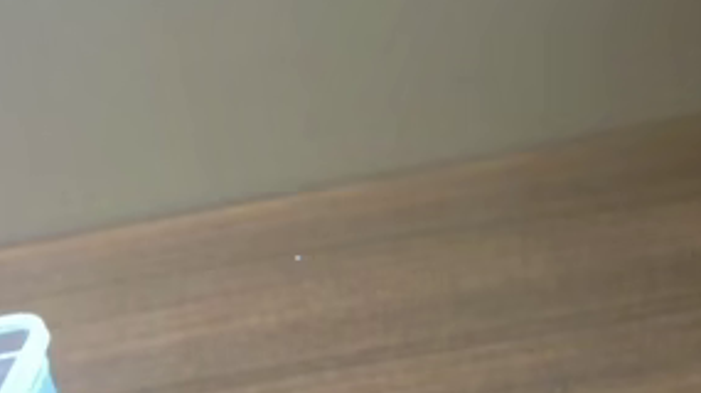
Question: Estimate the distance between the camera and the spot at (611, 119). Answer in inches. Number only.
Answer: 24.8

Question: Estimate the distance between the camera and the spot at (11, 291). Answer in inches. Number only.
Answer: 23.4

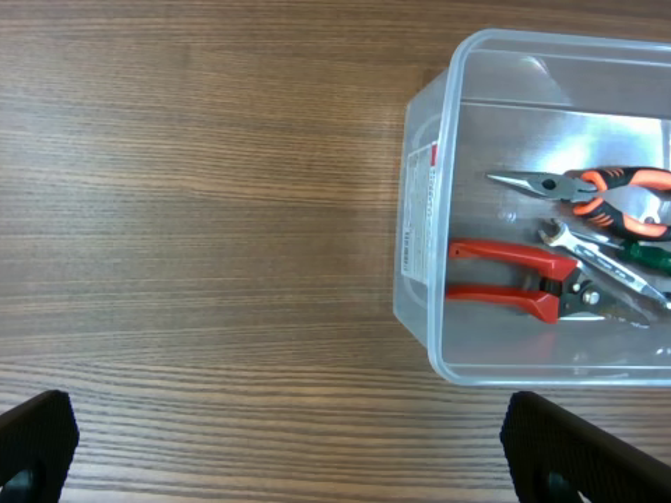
Question: Estimate the distance between the camera and the spot at (639, 225). Answer in inches. Number only.
Answer: 14.2

Question: Estimate the distance between the camera and the spot at (11, 78). Answer in inches. Number only.
Answer: 10.8

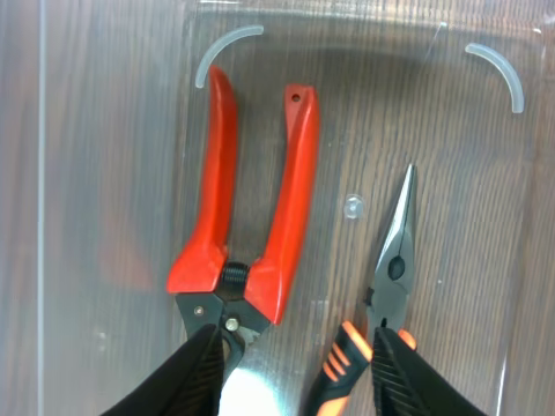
Question: Estimate the distance between the camera and the spot at (508, 357). Answer in inches. Number only.
Answer: 7.0

Question: Estimate the distance between the camera and the spot at (547, 229). Answer in inches. Number only.
Answer: 6.7

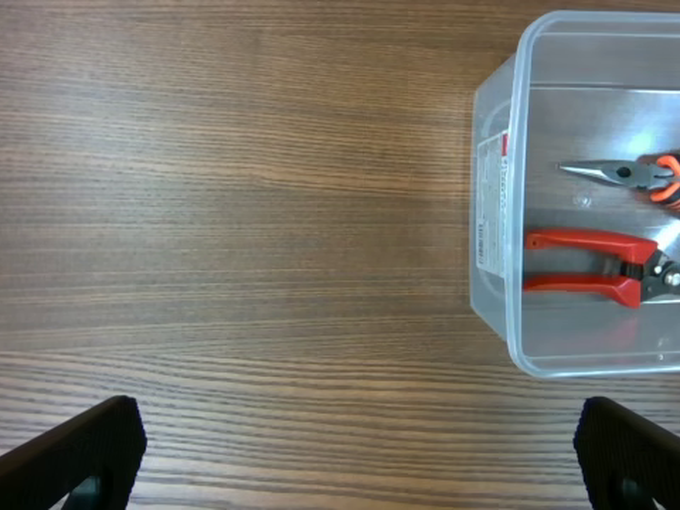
Question: Estimate the distance between the camera and the spot at (360, 53). Answer in inches. Number only.
Answer: 12.1

Question: Estimate the distance between the camera and the spot at (451, 48). Answer in inches. Number only.
Answer: 12.2

